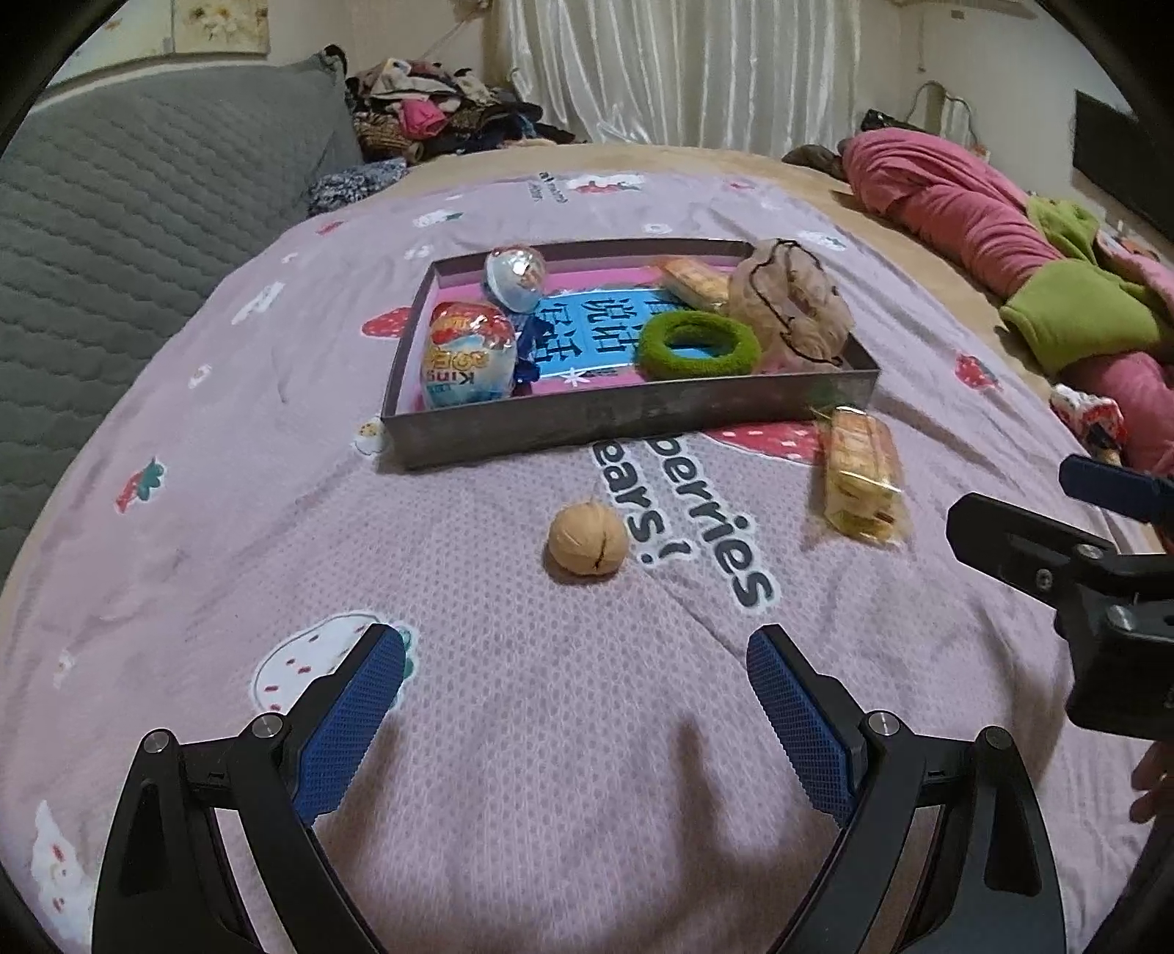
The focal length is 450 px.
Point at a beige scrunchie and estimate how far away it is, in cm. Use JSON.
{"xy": [791, 307], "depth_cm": 26.6}
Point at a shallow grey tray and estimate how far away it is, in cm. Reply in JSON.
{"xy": [632, 420], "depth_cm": 24.3}
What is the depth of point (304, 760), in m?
0.06
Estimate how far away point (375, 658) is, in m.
0.10
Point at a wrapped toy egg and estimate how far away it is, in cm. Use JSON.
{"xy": [467, 353], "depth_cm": 21.7}
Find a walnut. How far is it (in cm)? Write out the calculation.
Location: (587, 543)
Endpoints: (547, 539), (629, 539)
Apparent span = 629 - 547 = 82 px
Real span ≈ 3.4 cm
Distance from the camera = focal length * real span / apparent span = 450 * 3.4 / 82 = 18.7 cm
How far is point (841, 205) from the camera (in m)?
0.69
